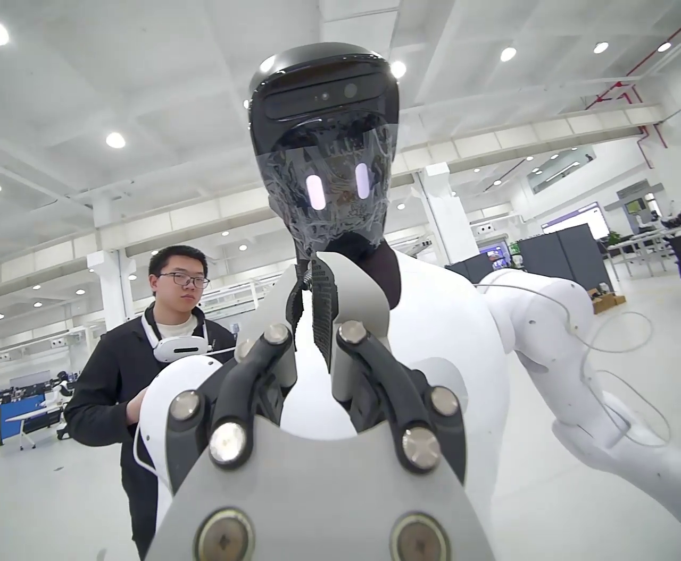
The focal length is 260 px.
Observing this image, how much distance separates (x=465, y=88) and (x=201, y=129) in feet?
12.344

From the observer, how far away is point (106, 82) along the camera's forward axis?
2.442m

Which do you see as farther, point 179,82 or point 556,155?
point 556,155

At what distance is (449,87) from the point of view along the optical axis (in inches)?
135.28

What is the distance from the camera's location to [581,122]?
4.206 meters

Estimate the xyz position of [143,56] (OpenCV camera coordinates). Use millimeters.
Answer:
(-1773, -2147, 2299)

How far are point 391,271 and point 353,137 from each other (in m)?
0.161

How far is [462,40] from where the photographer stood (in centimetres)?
272.1

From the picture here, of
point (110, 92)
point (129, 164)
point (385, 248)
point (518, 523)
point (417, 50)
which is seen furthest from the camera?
point (129, 164)

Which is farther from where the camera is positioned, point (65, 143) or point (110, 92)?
point (65, 143)

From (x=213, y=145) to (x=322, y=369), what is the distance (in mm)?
4173

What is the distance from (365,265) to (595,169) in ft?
23.184

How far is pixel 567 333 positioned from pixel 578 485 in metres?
1.738

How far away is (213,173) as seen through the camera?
401.4cm

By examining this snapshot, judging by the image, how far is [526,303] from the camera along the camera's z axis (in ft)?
1.036

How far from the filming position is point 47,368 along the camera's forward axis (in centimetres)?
497.4

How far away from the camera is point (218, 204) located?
4.338 metres

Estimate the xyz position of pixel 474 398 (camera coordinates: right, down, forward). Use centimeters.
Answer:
(14.1, 11.7, 23.6)

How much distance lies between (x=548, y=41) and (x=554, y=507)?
482.4 centimetres

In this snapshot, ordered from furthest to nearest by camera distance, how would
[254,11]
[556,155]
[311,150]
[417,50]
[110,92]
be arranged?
[556,155] > [417,50] > [110,92] > [254,11] > [311,150]

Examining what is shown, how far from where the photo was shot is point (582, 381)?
0.337 m

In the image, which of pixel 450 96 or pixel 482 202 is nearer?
pixel 450 96

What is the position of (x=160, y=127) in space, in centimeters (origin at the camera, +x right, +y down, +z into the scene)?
(-209.4, -188.0, 311.2)
